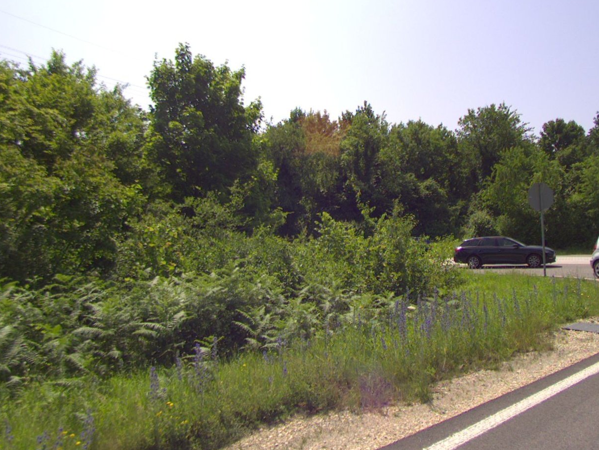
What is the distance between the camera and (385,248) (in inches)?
436

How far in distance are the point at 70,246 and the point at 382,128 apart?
133 ft

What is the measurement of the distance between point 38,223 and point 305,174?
33.9 m

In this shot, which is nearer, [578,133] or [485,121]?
[485,121]

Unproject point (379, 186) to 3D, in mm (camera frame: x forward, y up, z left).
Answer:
(43978, 3378, -7236)

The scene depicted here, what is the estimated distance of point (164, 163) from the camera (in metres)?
15.7

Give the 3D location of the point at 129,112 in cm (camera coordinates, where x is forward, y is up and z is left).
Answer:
(1855, 408, 638)

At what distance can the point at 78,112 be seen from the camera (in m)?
14.2

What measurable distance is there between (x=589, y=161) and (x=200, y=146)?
4498 centimetres

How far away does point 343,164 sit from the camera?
4726 cm

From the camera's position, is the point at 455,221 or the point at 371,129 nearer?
the point at 371,129

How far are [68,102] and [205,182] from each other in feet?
15.3

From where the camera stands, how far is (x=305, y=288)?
881cm

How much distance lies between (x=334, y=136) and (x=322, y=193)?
7.79 m

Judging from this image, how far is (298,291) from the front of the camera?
28.6 ft

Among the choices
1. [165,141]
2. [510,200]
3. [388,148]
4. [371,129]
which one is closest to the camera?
[165,141]

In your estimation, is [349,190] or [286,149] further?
[349,190]

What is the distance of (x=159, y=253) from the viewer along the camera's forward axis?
8.87m

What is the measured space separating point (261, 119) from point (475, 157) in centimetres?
3878

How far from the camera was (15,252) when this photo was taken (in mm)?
7520

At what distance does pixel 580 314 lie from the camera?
26.6ft

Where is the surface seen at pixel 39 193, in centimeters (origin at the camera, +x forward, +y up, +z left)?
(767, 47, 401)

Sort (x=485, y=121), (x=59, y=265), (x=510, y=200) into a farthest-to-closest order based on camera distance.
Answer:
(x=485, y=121) > (x=510, y=200) > (x=59, y=265)
